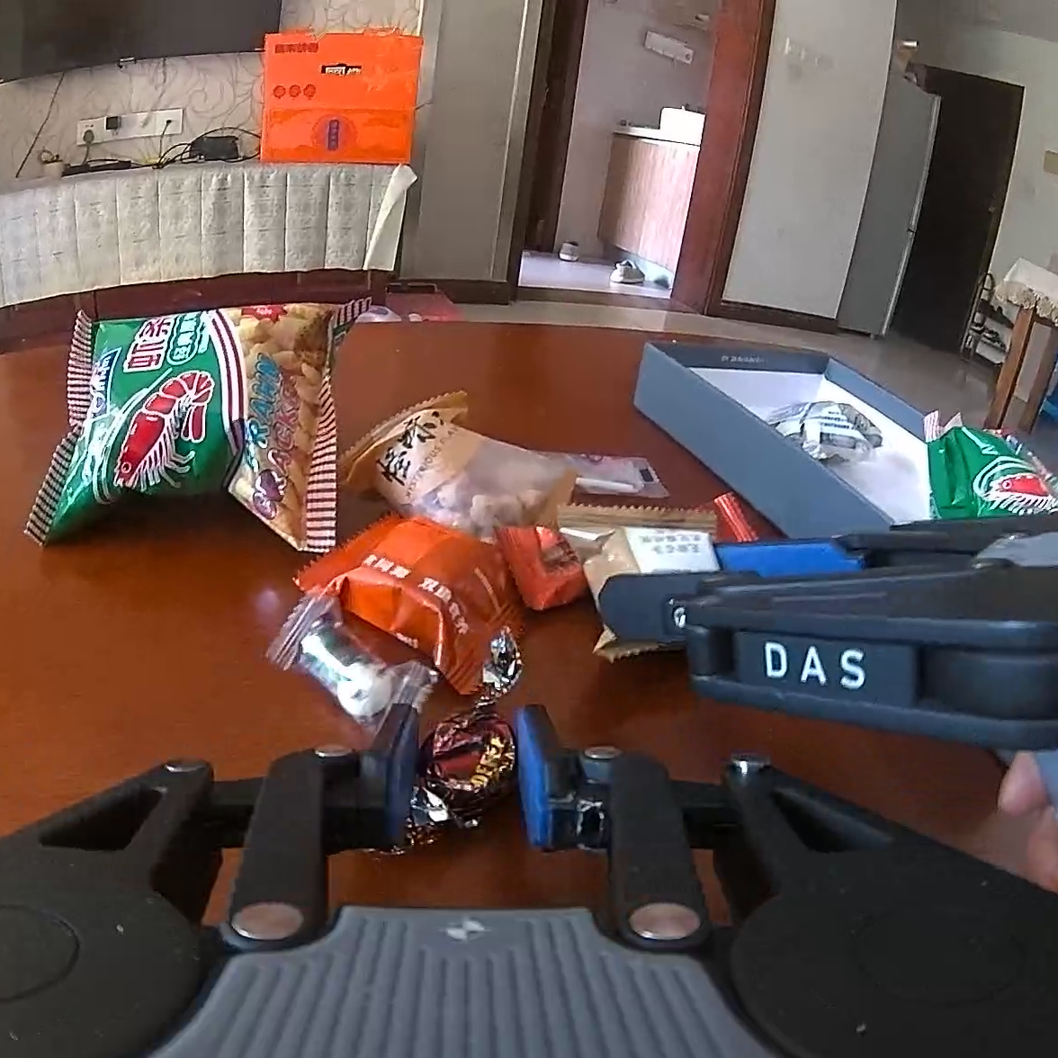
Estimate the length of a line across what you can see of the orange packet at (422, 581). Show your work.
Real size ≈ 3.9 cm
Opposite edges: (389, 632), (455, 531)
Size in pixels = sqrt((455 - 389)^2 + (632 - 531)^2) = 121 px
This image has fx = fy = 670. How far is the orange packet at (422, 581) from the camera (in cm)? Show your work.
Depth = focal length * real size / size in pixels = 670 * 3.9 / 121 = 21.6 cm
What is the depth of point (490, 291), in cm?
225.2
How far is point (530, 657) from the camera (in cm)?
21.0
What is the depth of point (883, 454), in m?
0.328
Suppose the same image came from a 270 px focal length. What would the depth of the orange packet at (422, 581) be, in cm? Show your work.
Depth = focal length * real size / size in pixels = 270 * 3.9 / 121 = 8.7 cm
